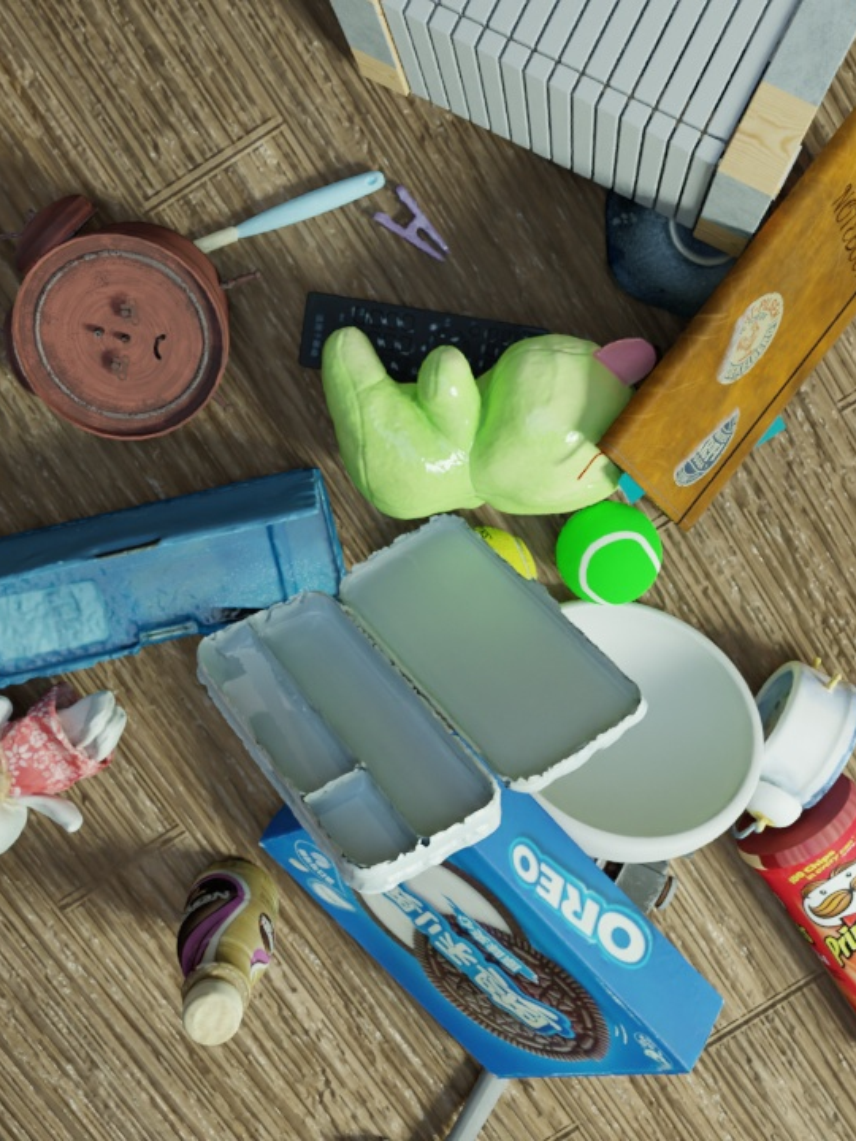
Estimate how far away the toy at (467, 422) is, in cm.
84.3
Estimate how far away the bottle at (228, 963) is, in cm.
87.7
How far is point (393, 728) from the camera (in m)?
0.774
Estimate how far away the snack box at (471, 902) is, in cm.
88.1
